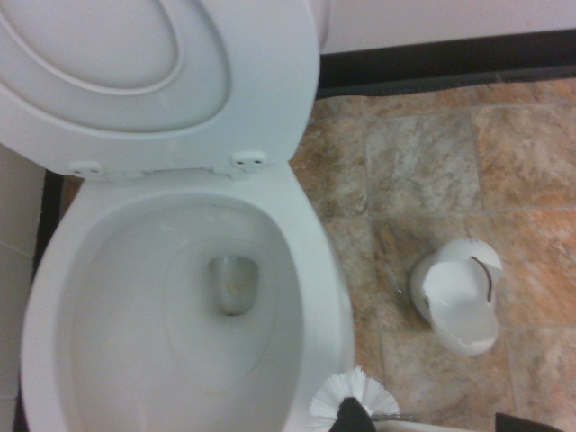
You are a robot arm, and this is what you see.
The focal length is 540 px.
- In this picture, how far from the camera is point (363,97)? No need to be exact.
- Approx. 41 in
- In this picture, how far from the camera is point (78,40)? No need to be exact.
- Approx. 18 in
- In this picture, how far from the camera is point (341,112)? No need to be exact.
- Approx. 41 in
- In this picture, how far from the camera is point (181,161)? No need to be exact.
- Approx. 22 in
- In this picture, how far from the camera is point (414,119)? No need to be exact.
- Approx. 40 in
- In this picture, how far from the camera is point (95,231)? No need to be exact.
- Approx. 25 in
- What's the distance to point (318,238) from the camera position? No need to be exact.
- Approx. 24 in
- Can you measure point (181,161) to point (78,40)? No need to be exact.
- Approx. 6 in
